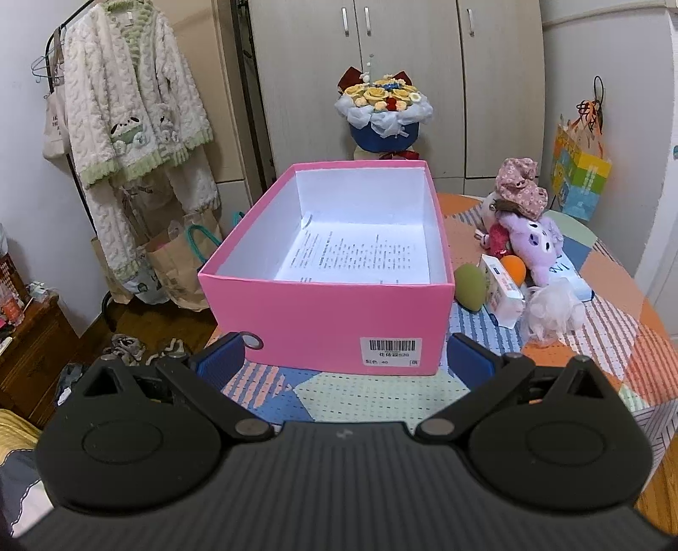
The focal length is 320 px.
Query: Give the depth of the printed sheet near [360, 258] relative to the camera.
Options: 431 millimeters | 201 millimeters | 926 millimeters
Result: 431 millimeters
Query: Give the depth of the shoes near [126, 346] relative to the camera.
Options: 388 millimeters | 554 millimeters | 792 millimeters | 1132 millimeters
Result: 1132 millimeters
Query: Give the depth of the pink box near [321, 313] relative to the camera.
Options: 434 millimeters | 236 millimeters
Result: 236 millimeters
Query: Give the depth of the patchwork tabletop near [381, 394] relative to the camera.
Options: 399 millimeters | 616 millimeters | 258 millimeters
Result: 258 millimeters
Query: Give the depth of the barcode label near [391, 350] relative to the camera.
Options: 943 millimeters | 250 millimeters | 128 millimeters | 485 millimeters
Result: 250 millimeters
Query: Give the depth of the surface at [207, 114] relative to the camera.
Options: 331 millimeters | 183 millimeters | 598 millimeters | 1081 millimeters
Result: 1081 millimeters
